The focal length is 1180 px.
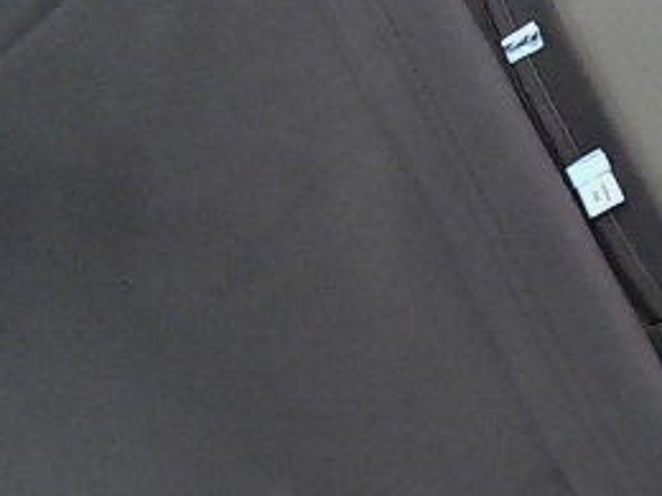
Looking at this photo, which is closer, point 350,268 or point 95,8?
point 350,268

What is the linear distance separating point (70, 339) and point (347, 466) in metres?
0.131

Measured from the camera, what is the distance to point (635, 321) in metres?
0.345

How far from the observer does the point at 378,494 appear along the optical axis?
0.390m

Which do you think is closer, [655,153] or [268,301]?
[655,153]

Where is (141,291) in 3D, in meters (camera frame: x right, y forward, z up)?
(-0.069, 0.454, -0.016)

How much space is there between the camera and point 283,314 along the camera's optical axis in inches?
16.38

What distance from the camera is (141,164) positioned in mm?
457

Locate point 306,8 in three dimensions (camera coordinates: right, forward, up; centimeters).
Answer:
(-0.8, 41.8, 8.4)

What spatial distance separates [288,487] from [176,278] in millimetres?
89

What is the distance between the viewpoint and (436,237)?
383 mm

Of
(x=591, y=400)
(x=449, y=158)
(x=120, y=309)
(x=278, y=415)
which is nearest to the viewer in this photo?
(x=591, y=400)

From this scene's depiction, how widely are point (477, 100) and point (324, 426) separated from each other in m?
0.121

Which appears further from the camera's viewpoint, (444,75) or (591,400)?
(444,75)

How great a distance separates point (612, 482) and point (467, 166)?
0.359ft

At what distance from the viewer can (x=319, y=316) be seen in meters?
0.408

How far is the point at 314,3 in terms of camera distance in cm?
41.7

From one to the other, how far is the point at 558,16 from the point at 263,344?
15.2 centimetres

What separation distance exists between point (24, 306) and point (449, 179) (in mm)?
192

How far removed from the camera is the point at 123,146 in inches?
18.18

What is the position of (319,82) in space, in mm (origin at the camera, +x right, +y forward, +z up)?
(-4, 414, 57)

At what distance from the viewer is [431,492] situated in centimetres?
37.9

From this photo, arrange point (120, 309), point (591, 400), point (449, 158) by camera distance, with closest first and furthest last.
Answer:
1. point (591, 400)
2. point (449, 158)
3. point (120, 309)
